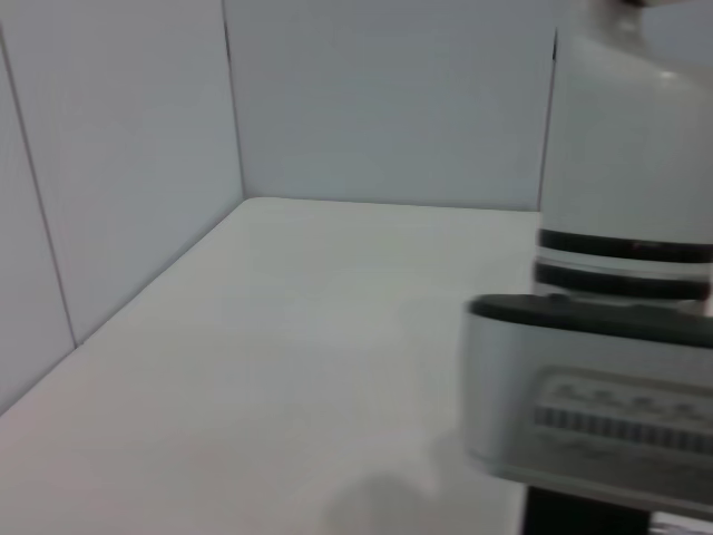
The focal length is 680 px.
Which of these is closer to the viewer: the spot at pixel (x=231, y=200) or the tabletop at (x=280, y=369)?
The tabletop at (x=280, y=369).

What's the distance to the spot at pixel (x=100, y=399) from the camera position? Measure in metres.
0.535 metres.

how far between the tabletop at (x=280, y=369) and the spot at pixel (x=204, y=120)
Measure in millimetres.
371 millimetres.

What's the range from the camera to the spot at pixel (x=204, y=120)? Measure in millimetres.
805 millimetres.

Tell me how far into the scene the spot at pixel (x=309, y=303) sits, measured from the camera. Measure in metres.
0.667 metres.

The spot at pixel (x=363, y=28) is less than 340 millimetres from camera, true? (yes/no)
No.

